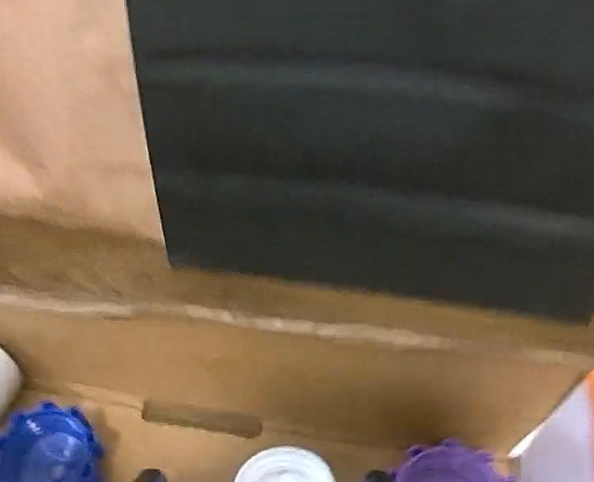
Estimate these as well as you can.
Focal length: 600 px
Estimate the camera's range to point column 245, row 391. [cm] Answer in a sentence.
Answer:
The camera is separated from point column 245, row 391 by 25.2 centimetres.
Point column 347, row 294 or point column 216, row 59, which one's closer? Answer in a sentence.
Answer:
The nearer to the camera, of point column 216, row 59 and point column 347, row 294, is point column 216, row 59.
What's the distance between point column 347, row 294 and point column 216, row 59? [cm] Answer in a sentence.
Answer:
Measured in 3D, the distance from point column 347, row 294 to point column 216, row 59 is 14.8 centimetres.
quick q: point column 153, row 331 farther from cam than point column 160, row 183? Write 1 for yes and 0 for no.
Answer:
0
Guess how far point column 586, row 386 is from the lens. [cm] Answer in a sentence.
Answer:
From where the picture was taken, point column 586, row 386 is about 20.1 centimetres away.
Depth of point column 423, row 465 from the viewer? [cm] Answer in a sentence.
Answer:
In this image, the depth of point column 423, row 465 is roughly 22.3 centimetres.
